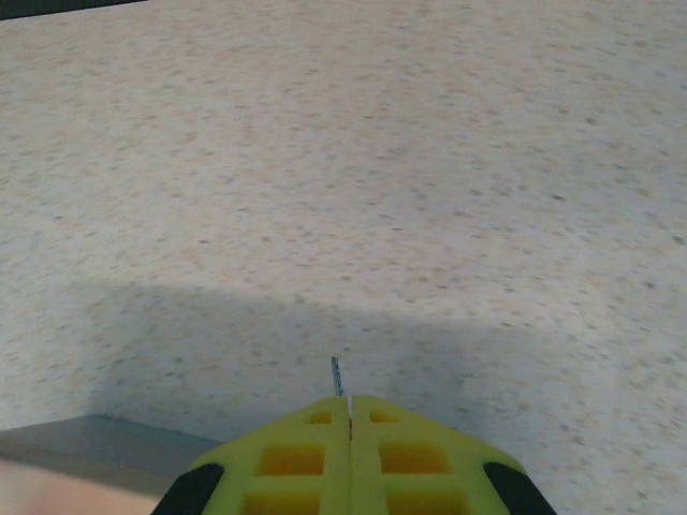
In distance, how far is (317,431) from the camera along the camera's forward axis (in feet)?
0.243

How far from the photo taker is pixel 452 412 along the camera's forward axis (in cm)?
20.4

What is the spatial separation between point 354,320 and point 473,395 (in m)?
0.070

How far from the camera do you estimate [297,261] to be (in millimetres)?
237

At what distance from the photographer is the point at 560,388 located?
197 millimetres

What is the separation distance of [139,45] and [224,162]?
0.402 feet

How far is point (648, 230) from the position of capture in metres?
0.204

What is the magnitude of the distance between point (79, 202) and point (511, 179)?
0.270 metres

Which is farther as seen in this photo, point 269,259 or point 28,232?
point 28,232

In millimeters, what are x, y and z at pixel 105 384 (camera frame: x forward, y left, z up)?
(243, 140, -72)

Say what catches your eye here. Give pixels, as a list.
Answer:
- key [336, 377]

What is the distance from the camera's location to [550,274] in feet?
0.685

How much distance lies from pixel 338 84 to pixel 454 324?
159mm

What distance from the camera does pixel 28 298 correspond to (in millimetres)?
267

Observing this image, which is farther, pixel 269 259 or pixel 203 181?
pixel 203 181

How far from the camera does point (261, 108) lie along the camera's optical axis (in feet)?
0.867

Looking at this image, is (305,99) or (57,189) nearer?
(305,99)

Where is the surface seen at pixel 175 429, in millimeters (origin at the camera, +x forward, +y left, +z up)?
(229, 93, -92)
